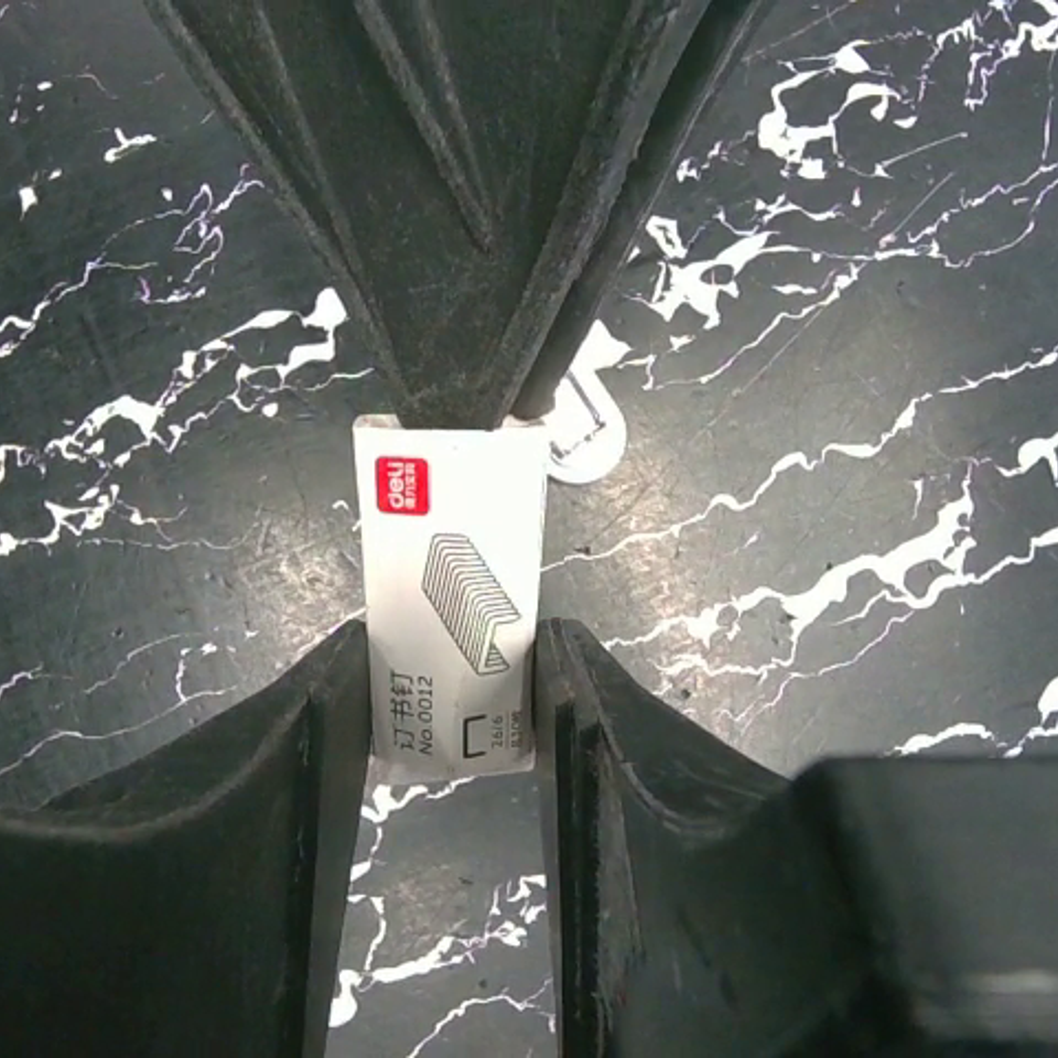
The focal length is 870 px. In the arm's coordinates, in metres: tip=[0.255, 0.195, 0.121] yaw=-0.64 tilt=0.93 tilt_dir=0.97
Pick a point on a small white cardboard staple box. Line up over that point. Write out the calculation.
Small white cardboard staple box: pixel (450, 497)
Going straight down, the gripper lands at: (457, 634)
Offset right in the picture ~ 0.002 m
Offset up in the picture ~ 0.021 m
Picture right, in the arm's axes = (cos(yaw), sin(yaw)) = (cos(-0.64), sin(-0.64)) = (0.802, -0.597)
Picture up, in the arm's axes = (-sin(yaw), cos(yaw)) = (0.597, 0.802)
Move = offset right * picture right + offset up * picture up = 0.002 * (0.802, -0.597) + 0.021 * (0.597, 0.802) = (0.014, 0.016) m
New position = tip + move = (0.255, 0.195) + (0.014, 0.016) = (0.269, 0.211) m
Distance to move = sqrt(0.014**2 + 0.016**2) = 0.021 m
Lined up before moving (within 0.02 m)? 0.021 >= 0.02, so no
